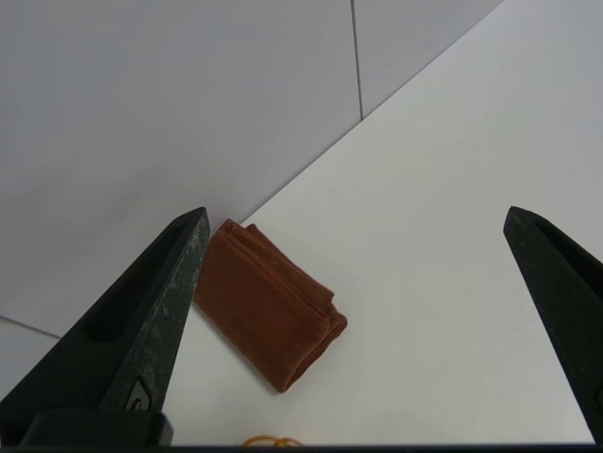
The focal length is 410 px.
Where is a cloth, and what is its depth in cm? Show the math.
Pixel: (264, 309)
Opposite edges: (225, 337), (295, 265)
Apparent size = √((295 - 225)² + (337 - 265)²) = 100 px
True size ≈ 9.4 cm
Distance = focal length × true size / apparent size = 410 × 9.4 / 100 = 38.5 cm
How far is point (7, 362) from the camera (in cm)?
35.4
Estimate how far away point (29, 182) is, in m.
0.27
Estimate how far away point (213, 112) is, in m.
0.34
